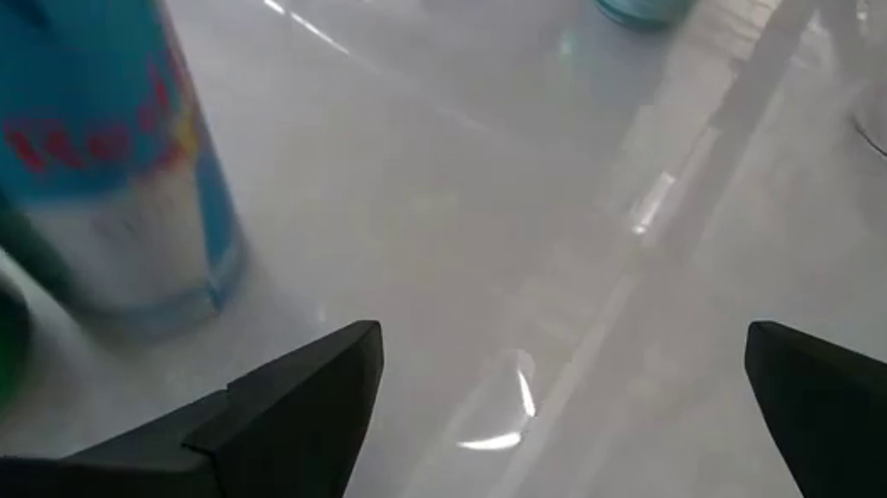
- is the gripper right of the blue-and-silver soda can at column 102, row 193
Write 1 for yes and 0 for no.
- 1
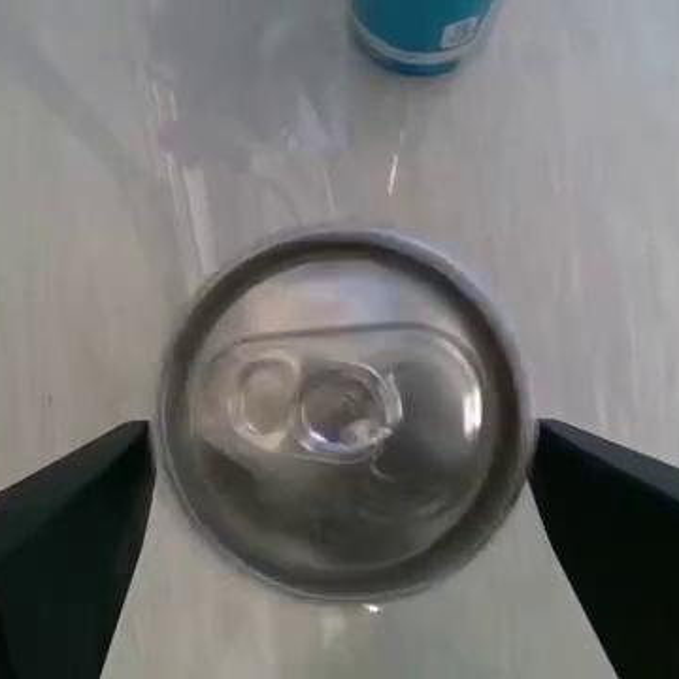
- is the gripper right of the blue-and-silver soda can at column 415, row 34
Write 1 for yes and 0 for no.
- 0
